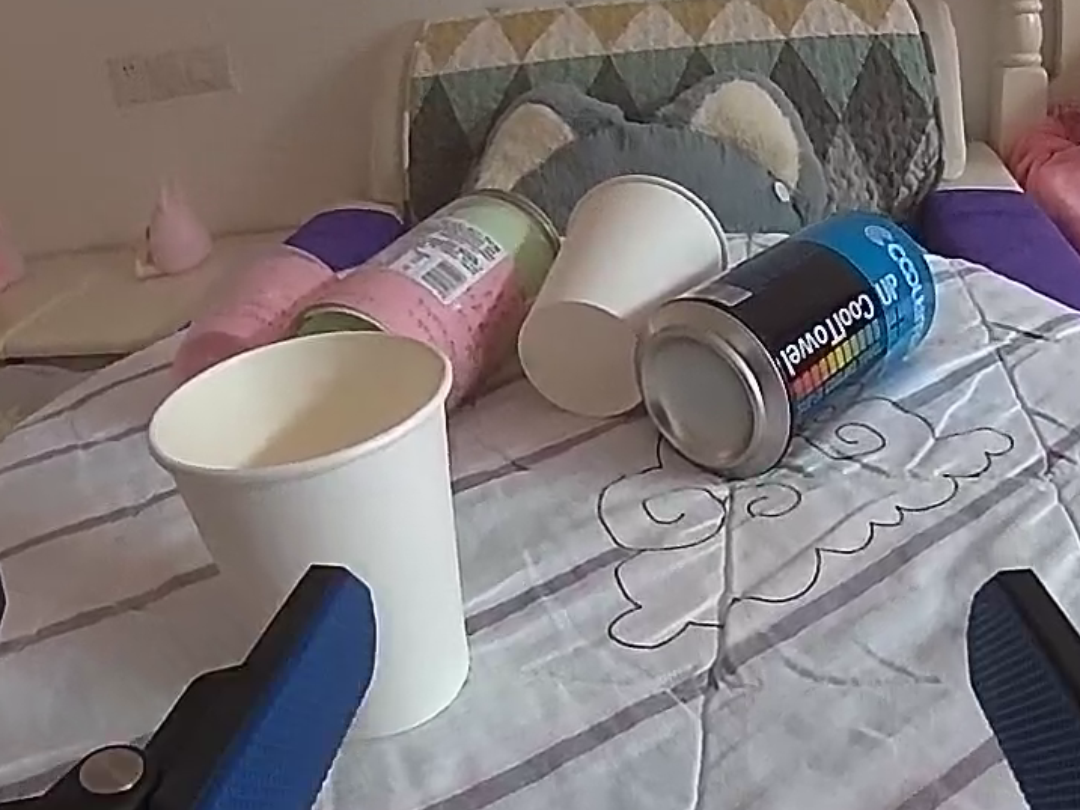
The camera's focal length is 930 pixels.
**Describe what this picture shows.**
A gripper reaches over a bed with a striped pale sheet, where paper cups and cylindrical containers lie in front of a grey cushion with ears.

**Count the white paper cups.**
Two

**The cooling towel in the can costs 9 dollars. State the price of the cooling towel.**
9 dollars

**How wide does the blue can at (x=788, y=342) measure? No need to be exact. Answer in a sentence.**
The span of the blue can at (x=788, y=342) from edge to edge is 60 millimetres.

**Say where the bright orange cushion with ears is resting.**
The cushion with ears is grey, not orange.

